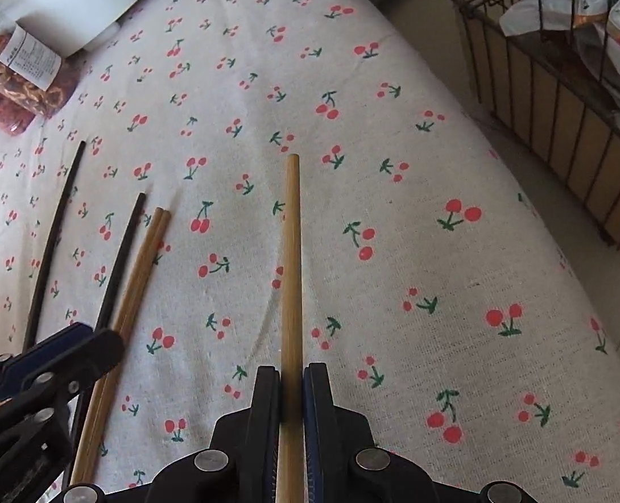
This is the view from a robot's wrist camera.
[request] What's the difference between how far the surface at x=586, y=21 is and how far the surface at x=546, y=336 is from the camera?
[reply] 58 mm, approximately.
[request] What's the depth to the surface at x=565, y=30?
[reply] Around 258 mm.
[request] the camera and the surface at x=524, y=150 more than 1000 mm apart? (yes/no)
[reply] no
